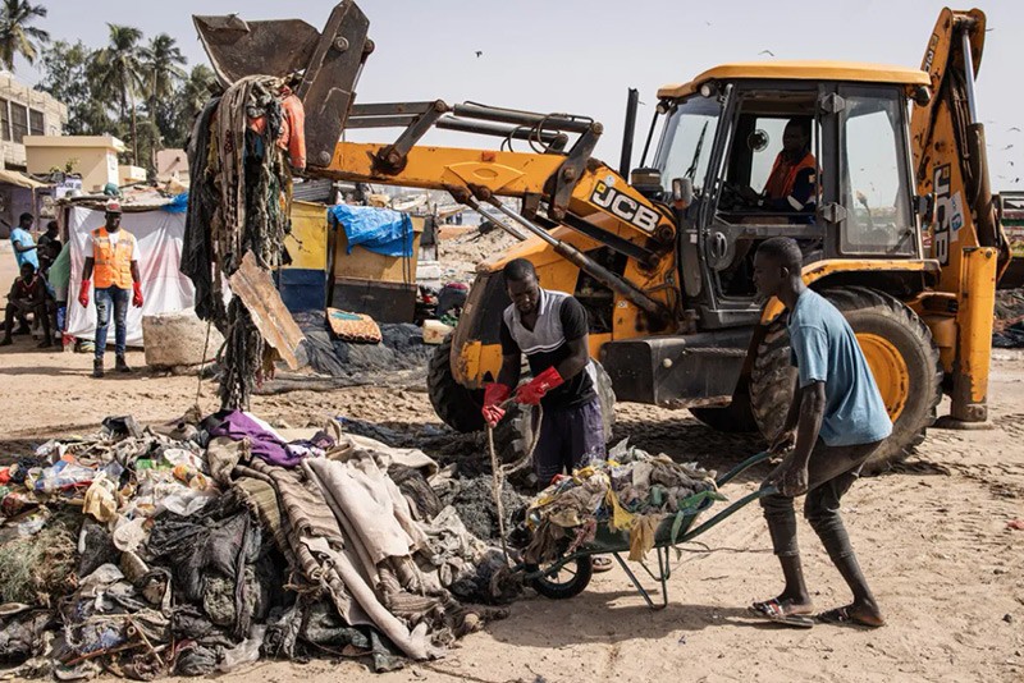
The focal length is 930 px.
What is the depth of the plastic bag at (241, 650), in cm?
422.7
